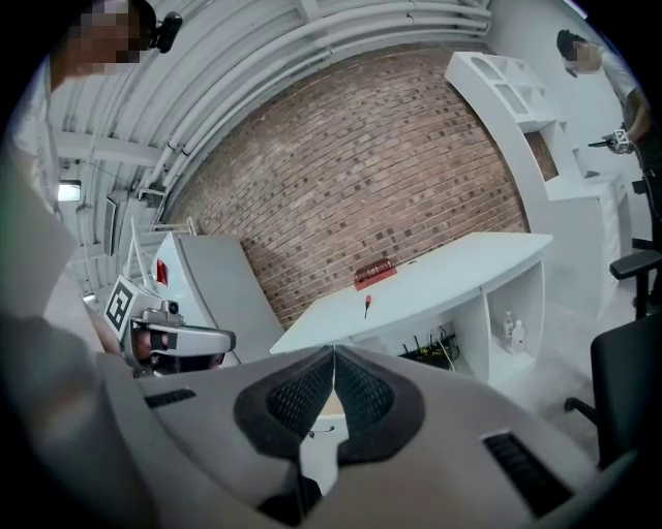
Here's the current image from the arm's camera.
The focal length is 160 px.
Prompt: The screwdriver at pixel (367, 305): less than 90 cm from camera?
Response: yes

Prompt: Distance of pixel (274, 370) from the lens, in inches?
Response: 2.8 in

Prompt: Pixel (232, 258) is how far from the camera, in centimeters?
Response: 104.5 cm

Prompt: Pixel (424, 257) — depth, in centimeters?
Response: 86.7 cm

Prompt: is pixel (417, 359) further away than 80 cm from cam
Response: yes

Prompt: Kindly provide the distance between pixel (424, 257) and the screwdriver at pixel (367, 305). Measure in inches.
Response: 20.6 in

